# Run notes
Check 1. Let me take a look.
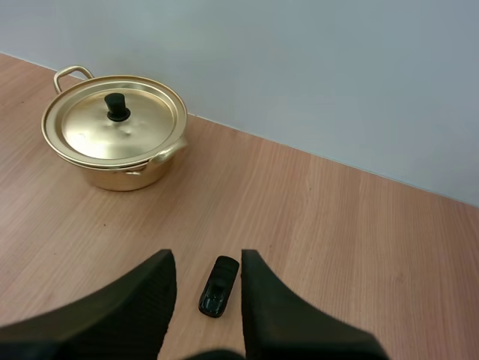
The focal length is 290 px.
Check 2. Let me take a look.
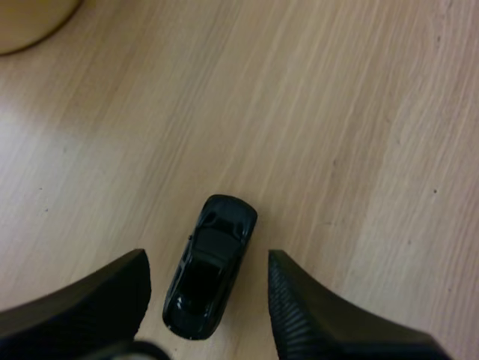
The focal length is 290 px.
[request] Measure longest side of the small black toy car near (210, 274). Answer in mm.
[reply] 70mm
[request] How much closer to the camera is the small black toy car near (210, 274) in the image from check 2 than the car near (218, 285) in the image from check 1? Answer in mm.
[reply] 171mm
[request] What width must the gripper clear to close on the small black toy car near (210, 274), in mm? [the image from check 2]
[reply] 28mm
